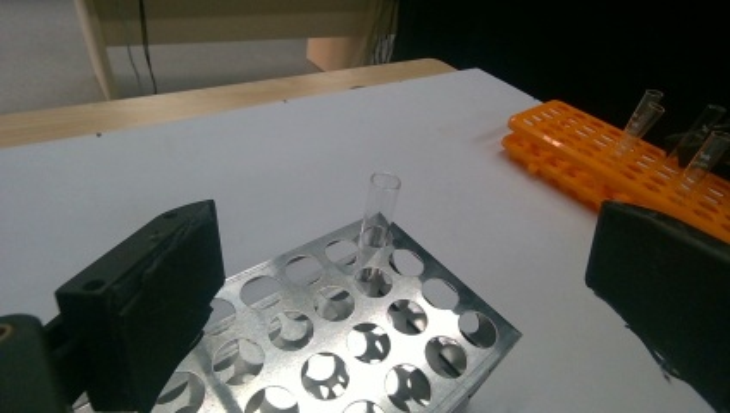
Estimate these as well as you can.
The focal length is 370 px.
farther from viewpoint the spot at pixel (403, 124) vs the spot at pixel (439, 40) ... spot at pixel (439, 40)
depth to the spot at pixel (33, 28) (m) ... 2.09
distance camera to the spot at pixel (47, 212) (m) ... 0.27
